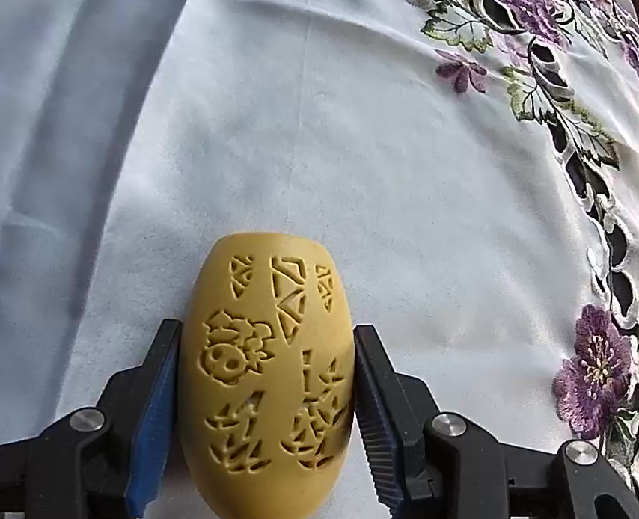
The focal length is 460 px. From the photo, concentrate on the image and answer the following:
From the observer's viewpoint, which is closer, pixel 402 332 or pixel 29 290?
pixel 29 290

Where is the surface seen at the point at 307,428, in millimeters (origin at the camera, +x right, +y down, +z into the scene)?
(-2, 37, 97)

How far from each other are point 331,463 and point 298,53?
14.9cm

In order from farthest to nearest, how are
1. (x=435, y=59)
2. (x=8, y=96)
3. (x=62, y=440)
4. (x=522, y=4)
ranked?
(x=522, y=4)
(x=435, y=59)
(x=8, y=96)
(x=62, y=440)

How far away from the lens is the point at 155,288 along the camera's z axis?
123 mm

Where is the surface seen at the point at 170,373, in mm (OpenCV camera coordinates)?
(-33, 26, 97)

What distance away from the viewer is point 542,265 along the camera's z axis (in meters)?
0.179

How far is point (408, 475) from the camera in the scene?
0.249 ft

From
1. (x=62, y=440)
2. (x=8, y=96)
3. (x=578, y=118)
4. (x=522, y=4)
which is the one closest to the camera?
(x=62, y=440)

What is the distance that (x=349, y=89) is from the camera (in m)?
0.175

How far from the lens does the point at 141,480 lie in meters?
0.071

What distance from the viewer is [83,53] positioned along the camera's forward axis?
0.139 metres

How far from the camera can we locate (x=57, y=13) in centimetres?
14.0

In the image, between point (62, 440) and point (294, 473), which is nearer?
point (62, 440)

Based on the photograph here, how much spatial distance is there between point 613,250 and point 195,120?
206 millimetres

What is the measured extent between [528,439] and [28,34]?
0.787 ft

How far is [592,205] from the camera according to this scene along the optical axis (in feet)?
0.677

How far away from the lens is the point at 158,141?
0.453 feet

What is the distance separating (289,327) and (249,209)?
0.052 metres

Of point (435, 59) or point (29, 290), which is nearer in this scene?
point (29, 290)

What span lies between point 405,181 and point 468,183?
30mm

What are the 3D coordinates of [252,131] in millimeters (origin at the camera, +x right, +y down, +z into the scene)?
(-23, -44, 152)

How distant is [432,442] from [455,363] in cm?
7.2
